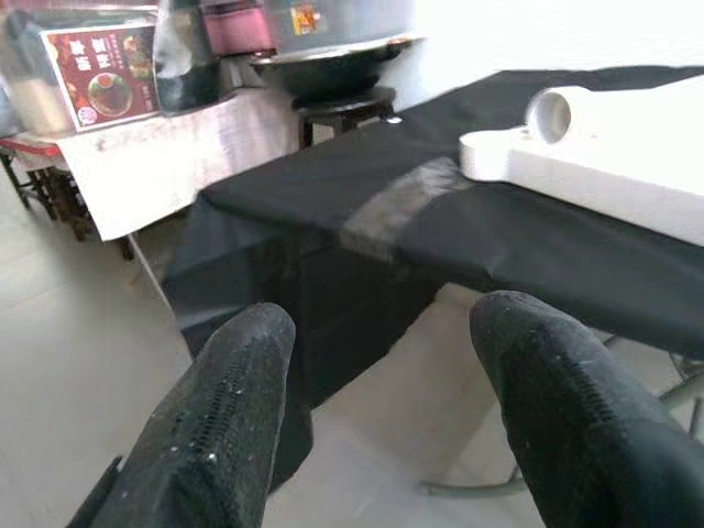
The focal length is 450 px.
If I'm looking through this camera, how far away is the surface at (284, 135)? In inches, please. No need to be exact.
51 in
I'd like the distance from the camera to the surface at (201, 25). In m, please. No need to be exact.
1.13 m
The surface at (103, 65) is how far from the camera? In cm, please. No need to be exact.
96 cm
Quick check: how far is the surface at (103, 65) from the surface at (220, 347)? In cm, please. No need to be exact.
112 cm
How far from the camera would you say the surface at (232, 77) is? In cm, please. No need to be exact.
131 cm
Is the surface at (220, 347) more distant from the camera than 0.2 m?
nope
